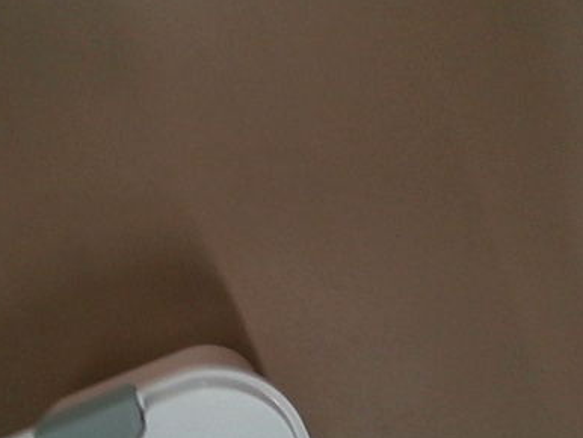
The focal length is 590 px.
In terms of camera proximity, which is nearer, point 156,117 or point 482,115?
point 156,117

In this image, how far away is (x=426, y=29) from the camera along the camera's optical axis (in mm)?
499

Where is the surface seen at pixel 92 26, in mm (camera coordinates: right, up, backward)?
(-157, 152, -462)

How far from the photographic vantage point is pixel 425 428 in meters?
0.53

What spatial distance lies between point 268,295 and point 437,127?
0.661 feet

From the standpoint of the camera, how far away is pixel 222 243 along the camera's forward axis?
49.1 cm

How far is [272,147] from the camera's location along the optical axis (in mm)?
490

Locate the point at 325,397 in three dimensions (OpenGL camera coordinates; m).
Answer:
(0.030, -0.159, -0.514)

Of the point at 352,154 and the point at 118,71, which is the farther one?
the point at 352,154

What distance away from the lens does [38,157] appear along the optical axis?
1.524 ft

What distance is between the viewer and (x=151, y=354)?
490 mm

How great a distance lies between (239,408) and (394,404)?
224 mm

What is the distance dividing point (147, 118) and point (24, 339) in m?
0.21

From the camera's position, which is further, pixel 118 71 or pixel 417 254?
pixel 417 254

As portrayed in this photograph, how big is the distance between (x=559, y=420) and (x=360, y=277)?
0.24 m

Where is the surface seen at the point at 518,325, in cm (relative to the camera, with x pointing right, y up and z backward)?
(20.4, -9.7, -53.4)

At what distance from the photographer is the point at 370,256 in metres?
0.51

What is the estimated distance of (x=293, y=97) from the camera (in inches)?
19.24

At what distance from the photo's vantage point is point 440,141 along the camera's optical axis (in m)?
0.51

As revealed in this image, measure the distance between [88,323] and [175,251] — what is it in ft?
0.32

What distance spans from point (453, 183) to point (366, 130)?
9.0 centimetres
